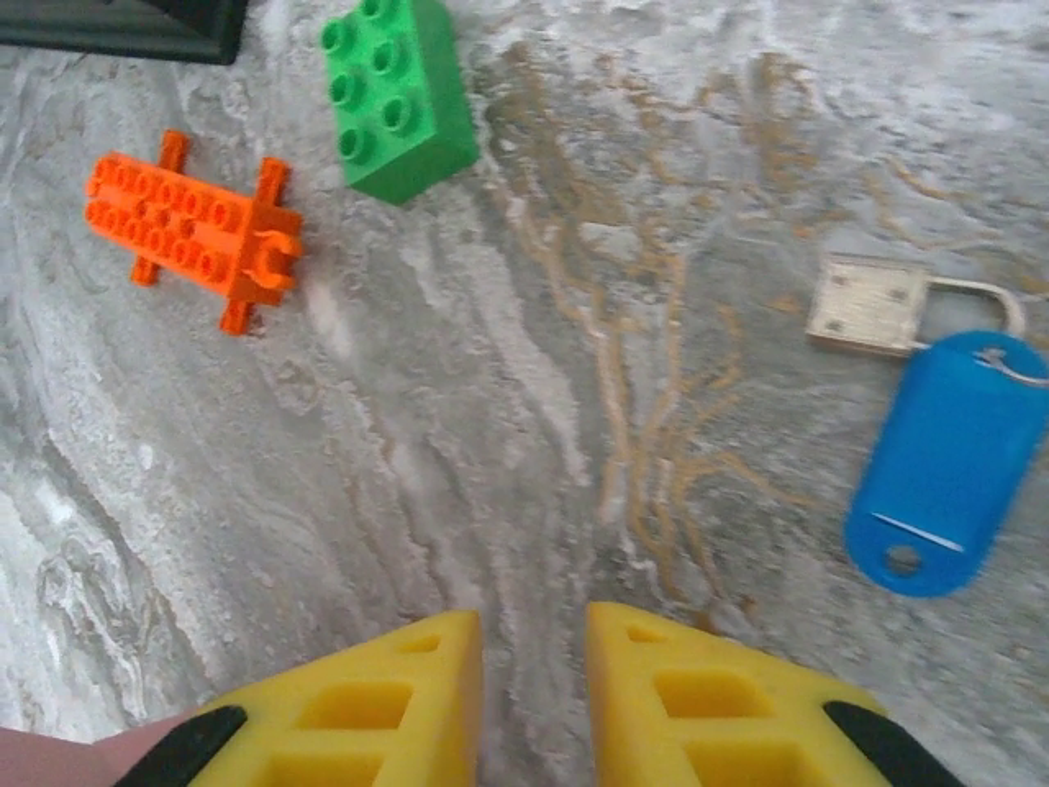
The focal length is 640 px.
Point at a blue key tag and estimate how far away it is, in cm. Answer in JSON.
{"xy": [962, 427], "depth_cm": 10.8}
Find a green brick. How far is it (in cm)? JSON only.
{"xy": [395, 82], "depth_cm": 16.3}
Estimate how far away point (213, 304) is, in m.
0.234
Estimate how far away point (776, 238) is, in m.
0.132
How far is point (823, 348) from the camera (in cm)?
12.6
